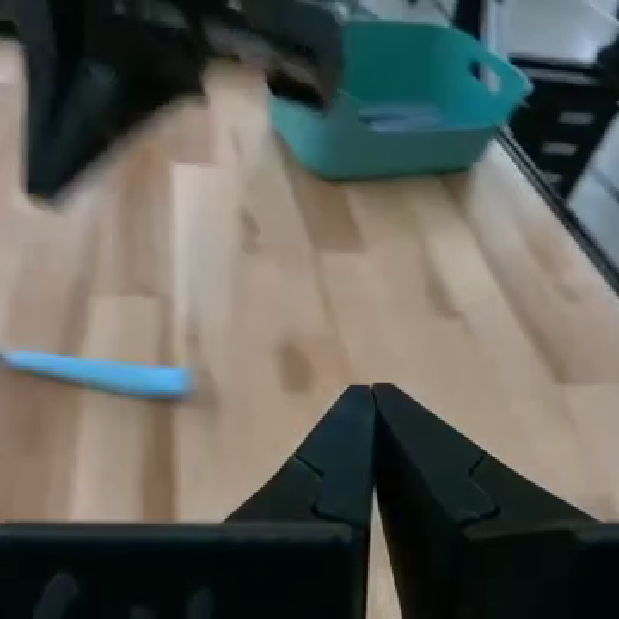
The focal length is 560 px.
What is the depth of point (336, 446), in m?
0.08
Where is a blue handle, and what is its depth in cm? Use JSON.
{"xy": [133, 379], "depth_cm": 27.0}
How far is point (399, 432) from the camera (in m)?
0.08
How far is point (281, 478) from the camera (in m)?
0.07
